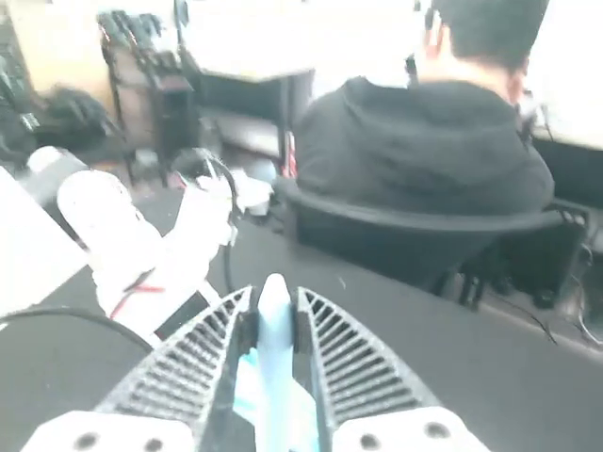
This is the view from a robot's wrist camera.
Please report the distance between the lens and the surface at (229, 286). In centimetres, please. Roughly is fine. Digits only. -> 58
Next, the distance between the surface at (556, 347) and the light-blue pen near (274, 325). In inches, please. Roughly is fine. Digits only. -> 20
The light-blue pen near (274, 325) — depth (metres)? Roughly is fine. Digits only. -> 0.12
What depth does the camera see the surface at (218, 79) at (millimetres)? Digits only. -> 2498
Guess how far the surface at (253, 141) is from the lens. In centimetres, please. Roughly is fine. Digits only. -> 263
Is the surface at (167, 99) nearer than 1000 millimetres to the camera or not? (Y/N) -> N
